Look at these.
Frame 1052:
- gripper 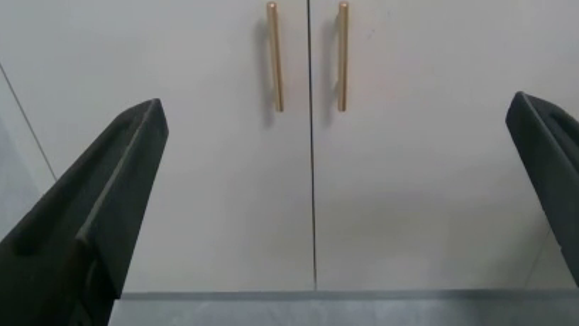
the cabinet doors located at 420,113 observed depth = 62.3 centimeters
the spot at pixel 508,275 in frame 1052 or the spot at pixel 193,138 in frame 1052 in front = the spot at pixel 193,138 in frame 1052
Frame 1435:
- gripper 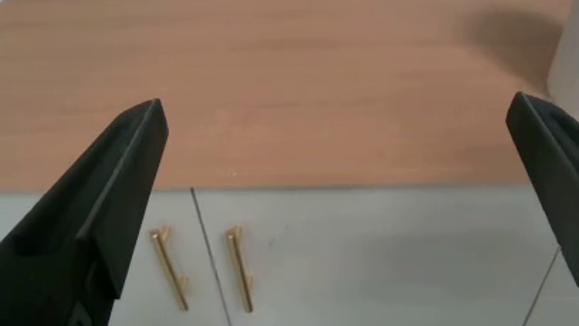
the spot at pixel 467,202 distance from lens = 45.6 centimeters
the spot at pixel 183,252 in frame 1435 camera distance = 54.1 centimeters
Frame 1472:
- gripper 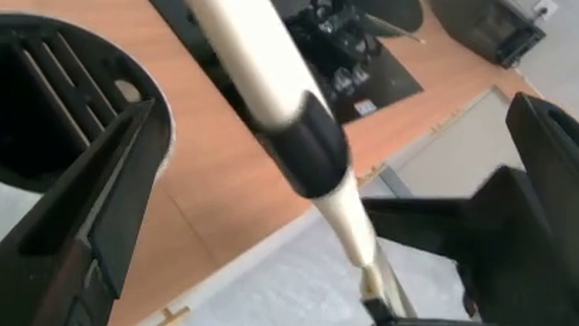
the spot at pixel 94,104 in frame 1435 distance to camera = 53.8 centimeters
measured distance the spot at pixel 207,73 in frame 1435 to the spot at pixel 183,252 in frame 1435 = 21.7 centimeters
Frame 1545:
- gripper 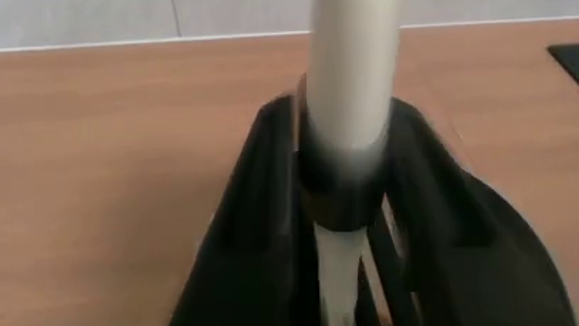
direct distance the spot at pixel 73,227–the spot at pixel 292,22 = 38.7 centimeters
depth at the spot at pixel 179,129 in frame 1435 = 48.8 centimeters
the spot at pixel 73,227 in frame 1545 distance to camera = 40.7 centimeters
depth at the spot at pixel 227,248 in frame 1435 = 53.1 centimeters
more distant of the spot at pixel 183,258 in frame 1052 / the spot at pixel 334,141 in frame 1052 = the spot at pixel 183,258 in frame 1052
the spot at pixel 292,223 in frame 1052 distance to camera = 79.1 centimeters
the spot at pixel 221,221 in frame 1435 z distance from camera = 49.5 centimeters
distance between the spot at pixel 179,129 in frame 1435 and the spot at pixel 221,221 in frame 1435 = 10.5 centimeters
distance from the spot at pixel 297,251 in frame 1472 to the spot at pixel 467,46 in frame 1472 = 106.4 centimeters
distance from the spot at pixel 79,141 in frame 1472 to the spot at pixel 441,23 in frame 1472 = 184.6 centimeters
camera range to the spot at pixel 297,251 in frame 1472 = 178.6 centimeters
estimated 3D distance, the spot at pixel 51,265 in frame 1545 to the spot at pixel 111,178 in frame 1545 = 9.4 centimeters
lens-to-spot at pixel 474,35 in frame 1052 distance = 53.9 centimeters
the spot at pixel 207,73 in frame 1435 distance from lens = 57.5 centimeters
